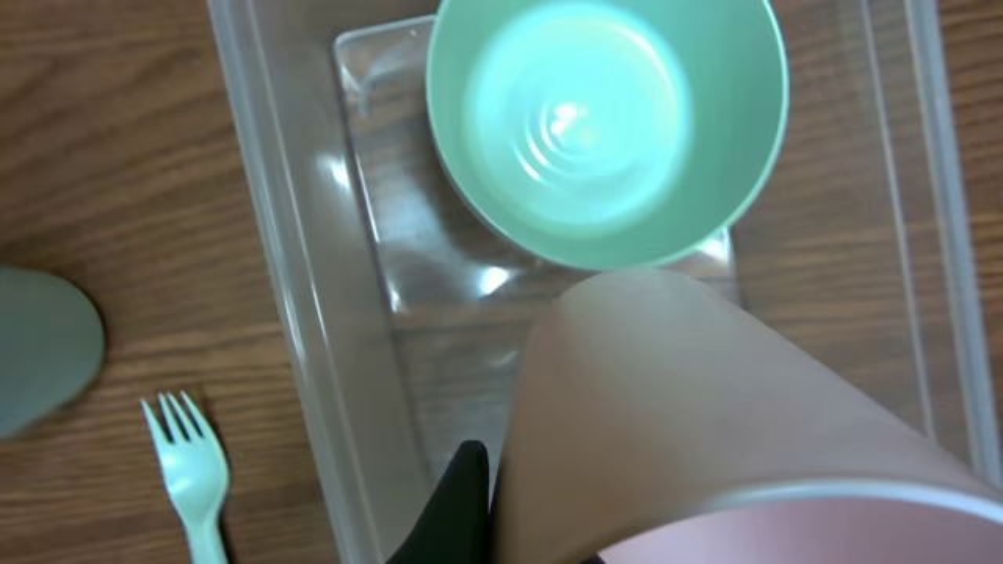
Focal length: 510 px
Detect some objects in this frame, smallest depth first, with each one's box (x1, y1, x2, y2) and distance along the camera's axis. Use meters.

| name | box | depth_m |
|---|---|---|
| green bowl | [426, 0, 788, 269] | 0.210 |
| mint green fork | [141, 392, 229, 564] | 0.213 |
| clear plastic bin | [210, 0, 1001, 564] | 0.224 |

